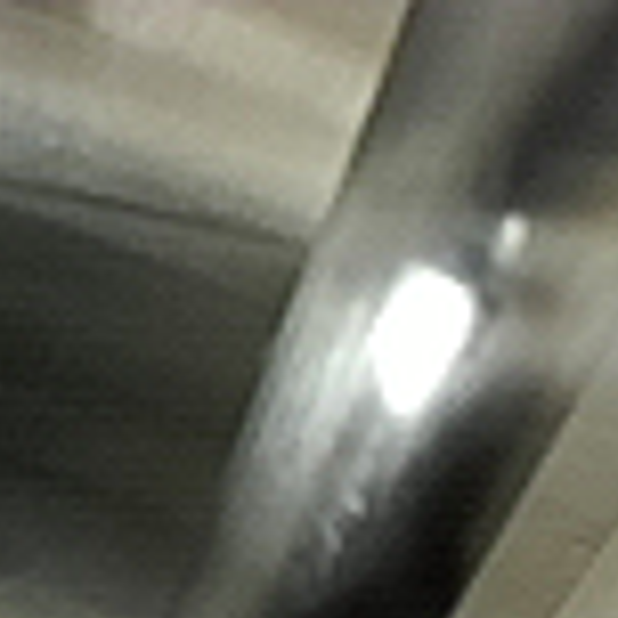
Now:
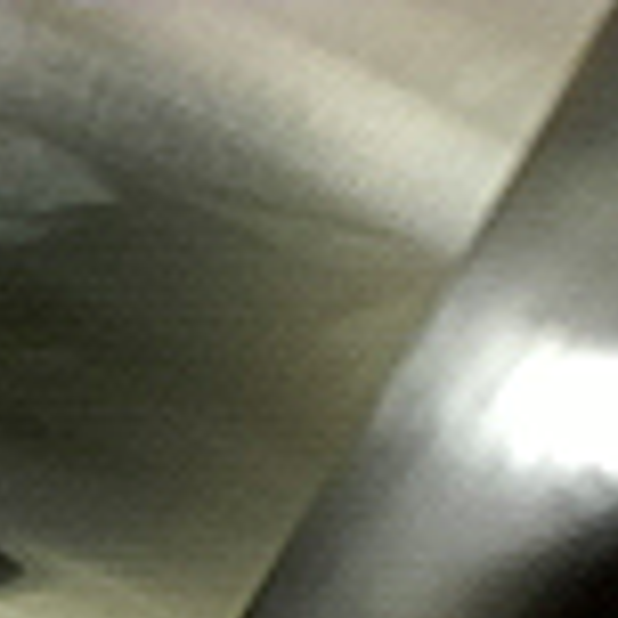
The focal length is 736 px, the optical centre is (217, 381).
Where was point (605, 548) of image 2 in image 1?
on the gripper
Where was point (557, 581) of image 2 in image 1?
on the gripper
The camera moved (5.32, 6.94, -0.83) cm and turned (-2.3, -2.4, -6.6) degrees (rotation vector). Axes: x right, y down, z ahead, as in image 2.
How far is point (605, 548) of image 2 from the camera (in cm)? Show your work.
Same point in image 1: it moves with the camera, so can't triangulate
Depth: about 7.2 cm
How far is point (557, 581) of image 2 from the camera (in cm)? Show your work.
Same point in image 1: it moves with the camera, so can't triangulate
Depth: about 7.4 cm
